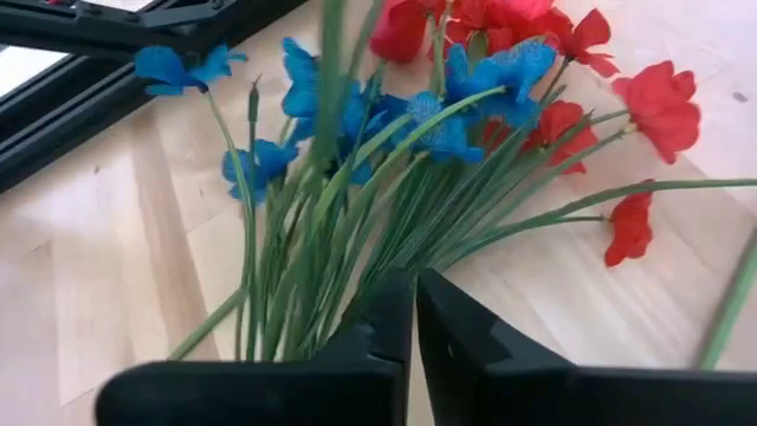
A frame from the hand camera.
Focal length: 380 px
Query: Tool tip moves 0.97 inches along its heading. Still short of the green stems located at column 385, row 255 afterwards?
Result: yes
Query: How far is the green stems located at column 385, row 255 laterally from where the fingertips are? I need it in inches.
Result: left 0.3 inches
